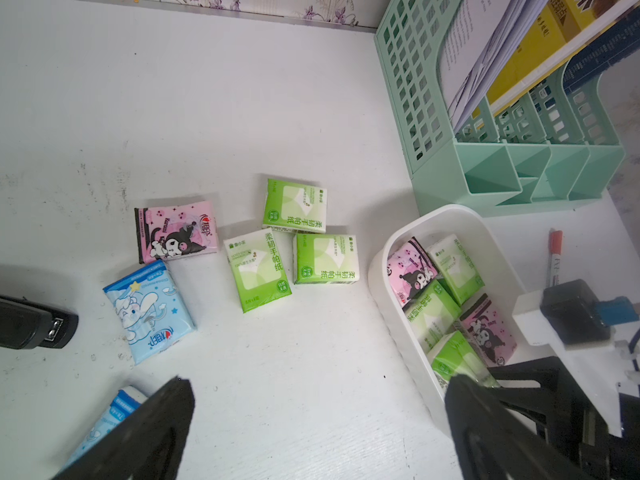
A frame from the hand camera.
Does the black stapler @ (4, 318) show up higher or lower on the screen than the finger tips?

higher

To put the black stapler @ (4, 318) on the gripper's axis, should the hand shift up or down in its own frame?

down

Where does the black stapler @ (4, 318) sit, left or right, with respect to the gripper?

left

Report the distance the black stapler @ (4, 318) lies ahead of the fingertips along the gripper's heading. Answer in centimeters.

9.7 cm

